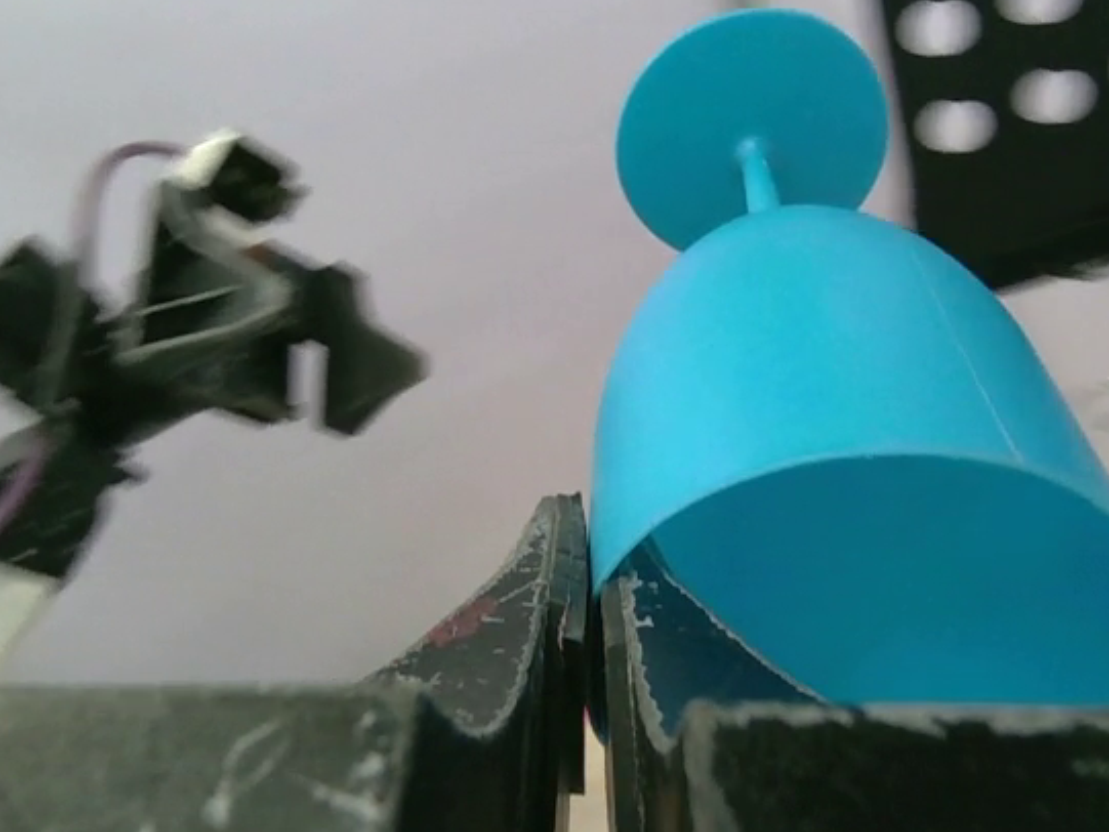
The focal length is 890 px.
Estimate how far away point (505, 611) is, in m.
0.094
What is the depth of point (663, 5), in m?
0.935
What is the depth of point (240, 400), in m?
0.426
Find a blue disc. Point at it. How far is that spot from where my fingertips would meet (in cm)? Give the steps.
Where the fingertips would meet: pixel (591, 514), depth ≈ 14.9 cm
Blue disc: pixel (763, 78), depth ≈ 19.4 cm
Ahead = object depth - fingertip depth = 19.4 - 14.9 = 4.5 cm
Right of the fingertips ≈ 3.6 cm
Down from the fingertips ≈ -8.9 cm
Total distance = sqrt(ahead^2 + right^2 + down^2) = sqrt(4.5^2 + 3.6^2 + (-8.9)^2) = 10.6 cm
